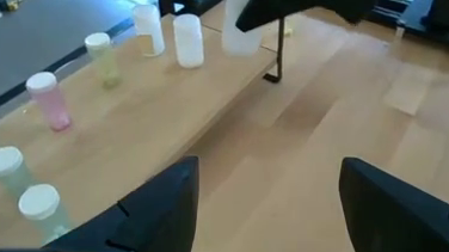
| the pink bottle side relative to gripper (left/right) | left |
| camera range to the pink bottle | 37.7cm |
